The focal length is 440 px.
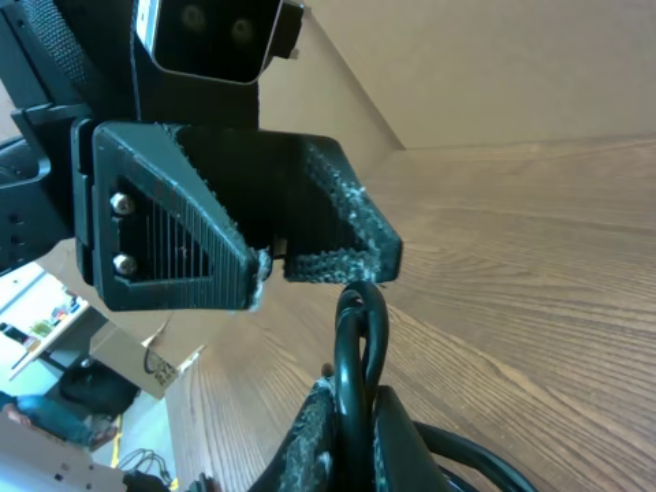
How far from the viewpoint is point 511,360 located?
45.8 cm

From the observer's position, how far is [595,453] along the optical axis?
34.0 cm

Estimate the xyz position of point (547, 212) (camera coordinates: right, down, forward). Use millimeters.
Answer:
(302, -46, 584)

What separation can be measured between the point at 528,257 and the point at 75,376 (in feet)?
12.571

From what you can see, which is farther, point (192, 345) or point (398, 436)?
point (192, 345)

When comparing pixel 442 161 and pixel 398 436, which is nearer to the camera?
pixel 398 436

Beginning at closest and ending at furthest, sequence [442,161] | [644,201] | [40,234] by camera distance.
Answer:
1. [40,234]
2. [644,201]
3. [442,161]

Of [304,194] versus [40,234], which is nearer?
[304,194]

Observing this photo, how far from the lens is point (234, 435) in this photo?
0.717 meters

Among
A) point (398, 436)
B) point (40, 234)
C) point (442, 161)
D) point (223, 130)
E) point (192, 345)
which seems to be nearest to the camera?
point (398, 436)

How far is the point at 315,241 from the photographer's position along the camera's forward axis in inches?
7.19

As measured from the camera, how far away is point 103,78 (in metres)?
0.208

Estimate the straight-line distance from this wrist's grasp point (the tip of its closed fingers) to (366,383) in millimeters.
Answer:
8

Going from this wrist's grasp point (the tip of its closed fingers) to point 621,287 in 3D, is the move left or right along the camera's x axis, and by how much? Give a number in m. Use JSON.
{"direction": "right", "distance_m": 0.293}

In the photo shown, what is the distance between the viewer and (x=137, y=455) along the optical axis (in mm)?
2937

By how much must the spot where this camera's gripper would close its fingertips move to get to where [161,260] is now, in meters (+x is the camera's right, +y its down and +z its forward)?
(-0.062, -0.030, 0.054)

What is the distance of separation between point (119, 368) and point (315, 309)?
3.068m

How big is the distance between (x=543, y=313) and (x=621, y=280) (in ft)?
0.281

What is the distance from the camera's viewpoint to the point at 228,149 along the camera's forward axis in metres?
0.178

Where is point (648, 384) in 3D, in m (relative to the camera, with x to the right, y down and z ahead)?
(0.269, 0.117, 0.347)

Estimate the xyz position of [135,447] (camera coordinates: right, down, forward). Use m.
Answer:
(-1.253, 1.328, 3.036)

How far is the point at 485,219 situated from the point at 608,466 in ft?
1.333

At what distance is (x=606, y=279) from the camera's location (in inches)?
17.60

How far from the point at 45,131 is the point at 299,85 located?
91.5cm

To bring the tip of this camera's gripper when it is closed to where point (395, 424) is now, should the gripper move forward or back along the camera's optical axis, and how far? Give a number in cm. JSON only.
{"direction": "back", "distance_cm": 2.1}

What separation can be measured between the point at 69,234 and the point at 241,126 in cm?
12.2

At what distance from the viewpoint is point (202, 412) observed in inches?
33.25
